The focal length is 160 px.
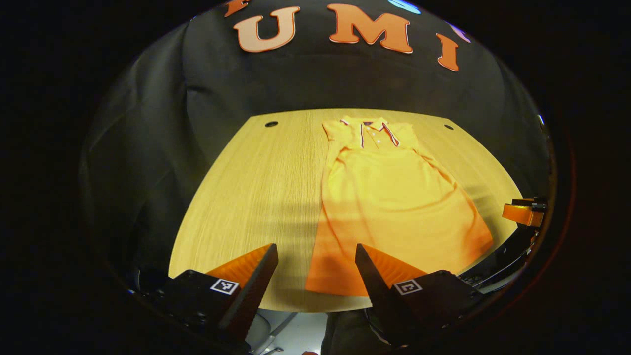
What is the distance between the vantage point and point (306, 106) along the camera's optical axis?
61.1cm

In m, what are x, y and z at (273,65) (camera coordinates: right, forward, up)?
(-0.164, 0.456, 0.496)

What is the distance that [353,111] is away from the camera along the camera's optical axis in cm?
56.0

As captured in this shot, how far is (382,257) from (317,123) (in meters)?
0.466

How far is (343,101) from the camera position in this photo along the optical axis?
0.589m

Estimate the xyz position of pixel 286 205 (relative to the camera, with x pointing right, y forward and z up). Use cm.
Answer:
(-4.6, 24.6, -5.1)

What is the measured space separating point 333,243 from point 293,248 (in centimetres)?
5.3

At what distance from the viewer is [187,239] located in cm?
18.9

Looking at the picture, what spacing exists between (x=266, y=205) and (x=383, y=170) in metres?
0.223

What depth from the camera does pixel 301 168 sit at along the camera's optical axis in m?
0.313

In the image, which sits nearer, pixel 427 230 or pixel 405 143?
pixel 427 230

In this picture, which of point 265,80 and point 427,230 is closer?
point 427,230

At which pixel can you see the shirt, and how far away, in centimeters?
(390, 207), 21.8 centimeters

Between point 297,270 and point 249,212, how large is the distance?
13.1 centimetres

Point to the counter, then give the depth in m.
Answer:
(256, 197), 0.262 m

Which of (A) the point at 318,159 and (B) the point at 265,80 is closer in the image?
(A) the point at 318,159

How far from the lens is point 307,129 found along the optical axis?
17.90 inches

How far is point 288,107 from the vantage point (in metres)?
0.609

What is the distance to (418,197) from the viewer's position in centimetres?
22.4
